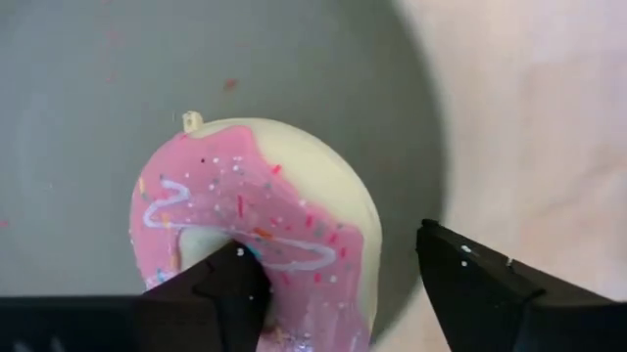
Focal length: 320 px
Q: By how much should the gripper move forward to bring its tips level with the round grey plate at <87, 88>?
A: 1.9 cm
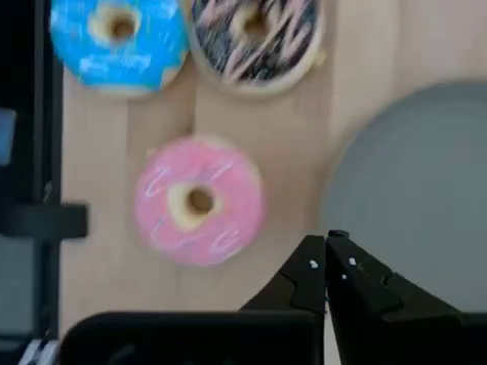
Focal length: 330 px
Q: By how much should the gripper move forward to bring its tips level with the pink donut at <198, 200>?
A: 10.9 cm
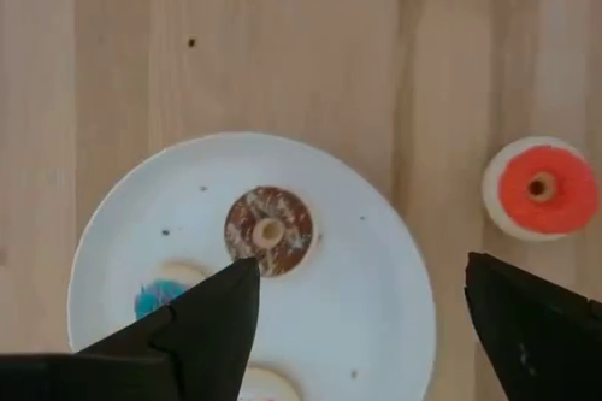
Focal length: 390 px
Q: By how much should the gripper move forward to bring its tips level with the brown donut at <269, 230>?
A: 8.2 cm
